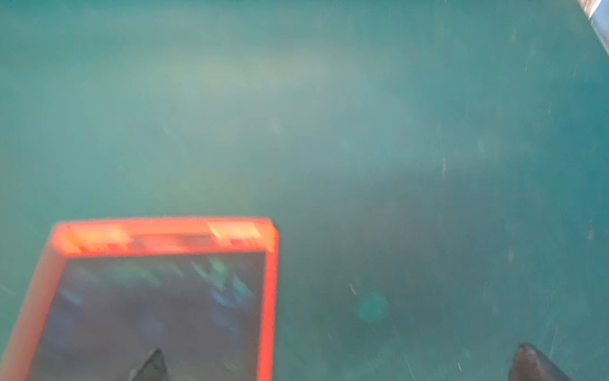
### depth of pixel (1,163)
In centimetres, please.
31.0 cm

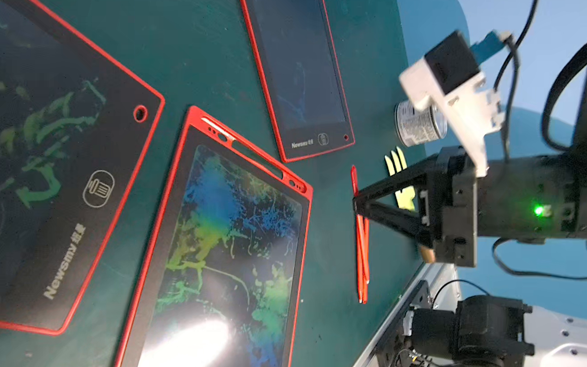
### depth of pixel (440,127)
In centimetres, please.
47.7 cm

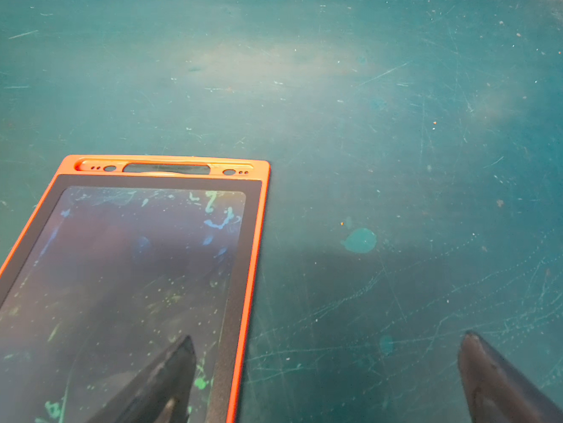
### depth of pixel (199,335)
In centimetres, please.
16.3 cm

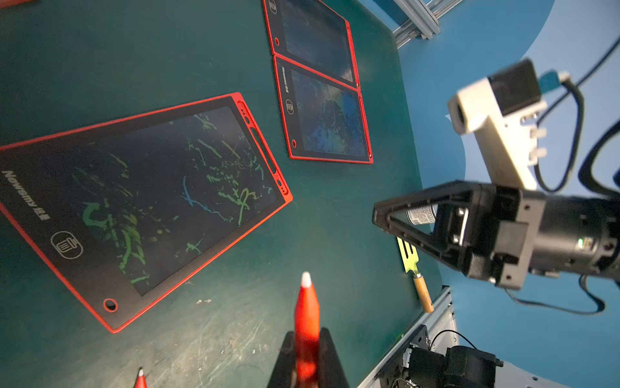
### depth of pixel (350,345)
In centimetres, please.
34.1 cm

